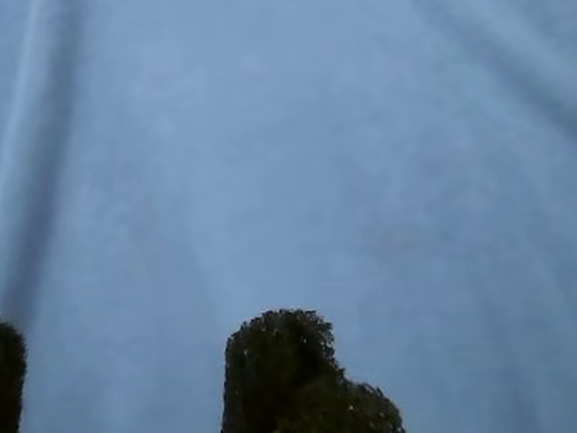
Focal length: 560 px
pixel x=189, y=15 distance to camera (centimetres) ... 20.3
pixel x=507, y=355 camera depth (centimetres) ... 19.0
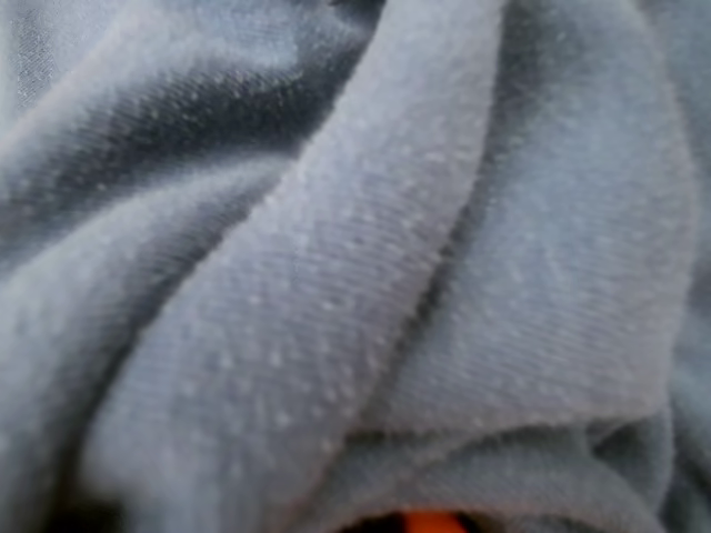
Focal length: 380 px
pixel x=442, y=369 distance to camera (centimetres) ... 7.9
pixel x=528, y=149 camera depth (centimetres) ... 9.2
